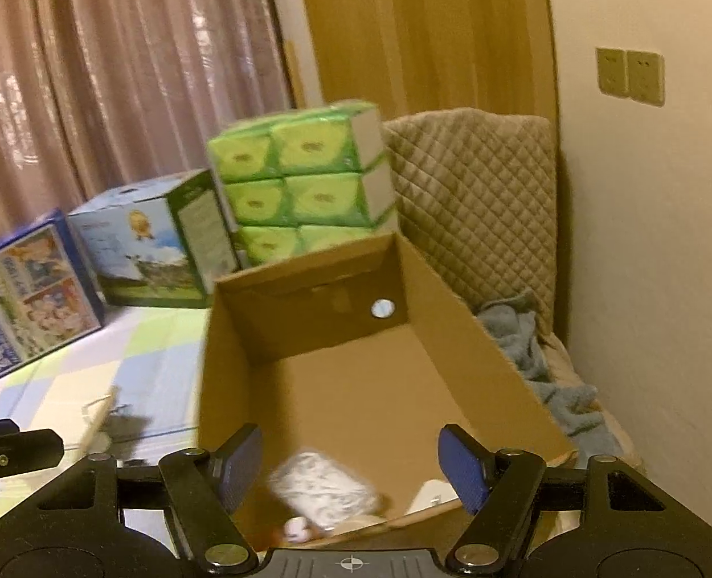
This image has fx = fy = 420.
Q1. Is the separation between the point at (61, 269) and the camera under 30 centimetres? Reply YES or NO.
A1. NO

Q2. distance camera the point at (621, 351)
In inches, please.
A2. 30.5 inches

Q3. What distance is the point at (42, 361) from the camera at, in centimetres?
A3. 61.2 centimetres

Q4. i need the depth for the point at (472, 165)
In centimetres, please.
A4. 76.4 centimetres

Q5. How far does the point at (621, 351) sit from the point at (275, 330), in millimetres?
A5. 722 millimetres

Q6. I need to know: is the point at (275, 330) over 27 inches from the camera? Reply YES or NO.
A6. NO

